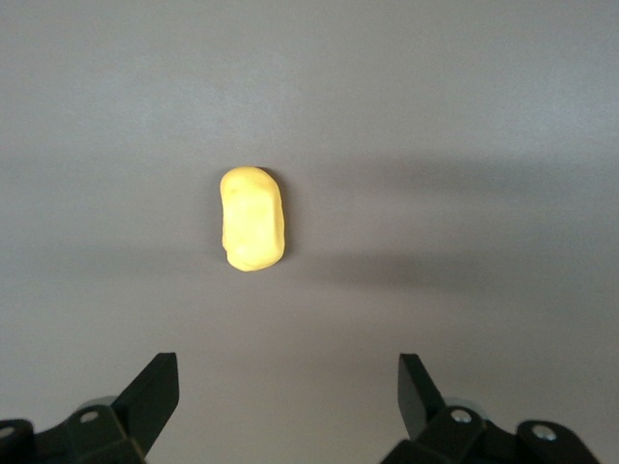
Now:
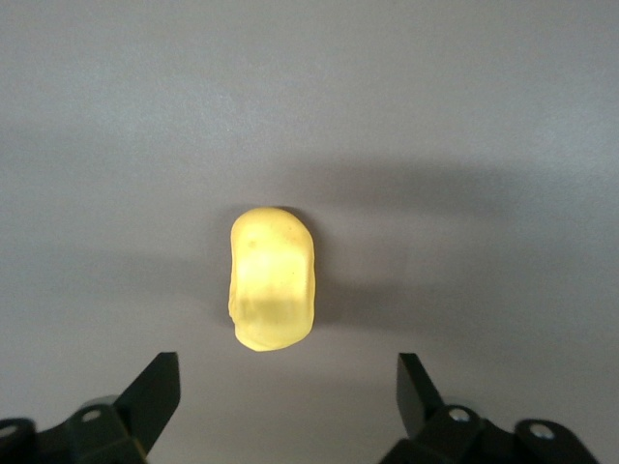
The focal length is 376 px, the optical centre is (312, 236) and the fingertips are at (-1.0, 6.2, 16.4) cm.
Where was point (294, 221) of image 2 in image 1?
[264, 175]
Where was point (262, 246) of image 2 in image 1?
[241, 192]
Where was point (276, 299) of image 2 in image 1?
[254, 229]
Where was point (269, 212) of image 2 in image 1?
[246, 169]
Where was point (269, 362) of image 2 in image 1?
[256, 285]
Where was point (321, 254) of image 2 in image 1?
[289, 200]
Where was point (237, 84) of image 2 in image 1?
[218, 79]
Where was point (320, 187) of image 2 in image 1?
[290, 153]
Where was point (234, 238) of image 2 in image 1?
[222, 188]
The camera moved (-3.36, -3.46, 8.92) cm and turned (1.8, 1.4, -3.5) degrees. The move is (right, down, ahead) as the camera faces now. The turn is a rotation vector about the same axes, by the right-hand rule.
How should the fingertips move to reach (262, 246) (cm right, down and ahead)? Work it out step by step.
In image 1: (241, 192)
Lens distortion: small
Without the rotation = (241, 192) rotated by (-1.8, -1.4, 3.5) degrees = (234, 199)
Shift in y = 199 - 246 = -47 px
Pixels from centre = 199 - 236 = -37 px
Depth = (focal length * move down - pixels from centre * move ahead) / shift = (376 * (-3.46) - (-37) * 8.92) / (-47) = (-1300.96 - (-330.04)) / (-47) = -970.92 / (-47) = 20.7 cm
Right of the camera = (x - centre x) * depth / focal length = (262 - 312) * 20.7 / 376 = -2.8 cm
Down from the camera = (y - centre y) * depth / focal length = (246 - 236) * 20.7 / 376 = 0.6 cm
From the fingertips = (right, down, depth) - fingertips = (-2.8, 0.6, 20.7) - (-1.0, 6.2, 16.4) = (-1.8, -5.6, 4.3) cm
Would the fingertips close on that exact spot? no
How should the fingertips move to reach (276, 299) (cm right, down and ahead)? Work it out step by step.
In image 1: (254, 229)
Lens distortion: small
Without the rotation = (254, 229) rotated by (-1.8, -1.4, 3.5) degrees = (245, 237)
Shift in y = 237 - 299 = -62 px
Pixels from centre = 237 - 236 = 1 px
Depth = (focal length * move down - pixels from centre * move ahead) / shift = (376 * (-3.46) - 1 * 8.92) / (-62) = (-1300.96 - 8.92) / (-62) = -1309.88 / (-62) = 21.1 cm
Right of the camera = (x - centre x) * depth / focal length = (276 - 312) * 21.1 / 376 = -2.0 cm
Down from the camera = (y - centre y) * depth / focal length = (299 - 236) * 21.1 / 376 = 3.5 cm
From the fingertips = (right, down, depth) - fingertips = (-2.0, 3.5, 21.1) - (-1.0, 6.2, 16.4) = (-1.0, -2.7, 4.7) cm
Would the fingertips close on that exact spot? no
